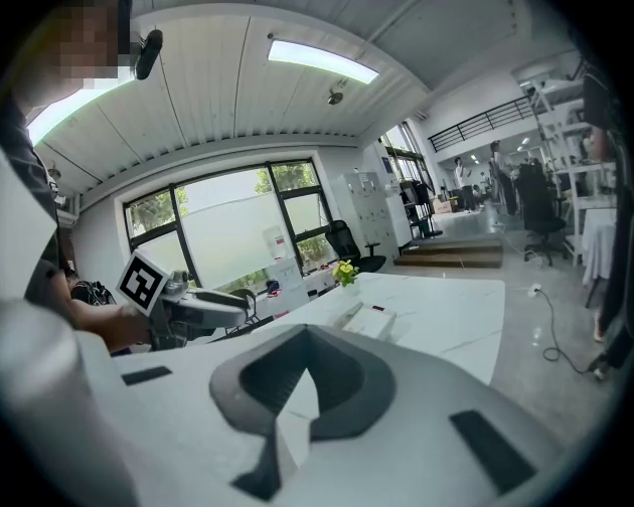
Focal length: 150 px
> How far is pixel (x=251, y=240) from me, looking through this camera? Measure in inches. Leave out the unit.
93.7
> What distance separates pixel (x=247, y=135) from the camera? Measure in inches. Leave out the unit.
76.3
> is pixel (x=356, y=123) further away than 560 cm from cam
Nope.
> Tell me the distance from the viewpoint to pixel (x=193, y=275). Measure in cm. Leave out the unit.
191.5
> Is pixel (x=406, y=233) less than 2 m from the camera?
Nope.
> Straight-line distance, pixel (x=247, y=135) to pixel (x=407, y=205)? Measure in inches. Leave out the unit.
149.7
